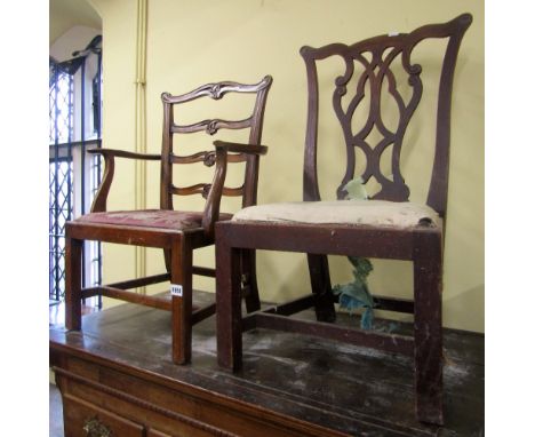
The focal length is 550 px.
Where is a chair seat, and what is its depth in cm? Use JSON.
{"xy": [344, 214], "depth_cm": 118.9}
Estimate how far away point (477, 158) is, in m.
1.688
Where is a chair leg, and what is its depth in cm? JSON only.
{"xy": [428, 328], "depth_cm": 108.1}
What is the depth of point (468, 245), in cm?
170.4
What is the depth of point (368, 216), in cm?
116.3
